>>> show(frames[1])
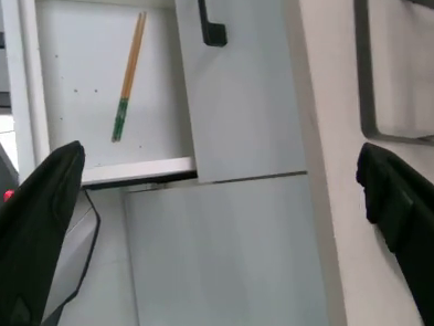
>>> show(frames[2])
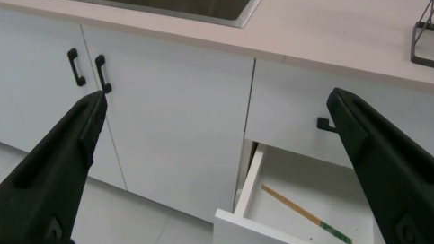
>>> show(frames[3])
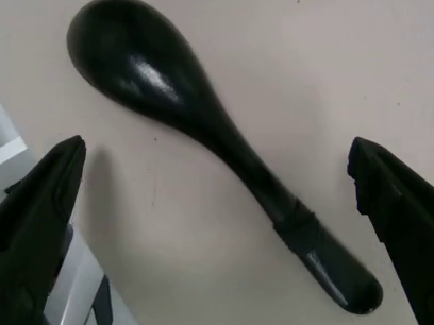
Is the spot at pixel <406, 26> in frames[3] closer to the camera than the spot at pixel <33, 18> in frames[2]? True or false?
True
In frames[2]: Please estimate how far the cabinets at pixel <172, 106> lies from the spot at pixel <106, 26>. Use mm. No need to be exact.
221 mm
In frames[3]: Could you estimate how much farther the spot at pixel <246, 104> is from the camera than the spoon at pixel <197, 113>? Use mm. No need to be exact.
27 mm
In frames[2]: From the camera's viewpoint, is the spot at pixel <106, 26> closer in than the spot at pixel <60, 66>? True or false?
True
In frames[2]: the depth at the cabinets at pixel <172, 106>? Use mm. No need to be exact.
672 mm
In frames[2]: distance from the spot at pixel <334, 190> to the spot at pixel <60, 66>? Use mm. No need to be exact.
775 mm
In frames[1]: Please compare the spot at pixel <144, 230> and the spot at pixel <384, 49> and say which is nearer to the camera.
The spot at pixel <384, 49>
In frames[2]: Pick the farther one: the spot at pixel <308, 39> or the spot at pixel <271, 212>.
The spot at pixel <271, 212>
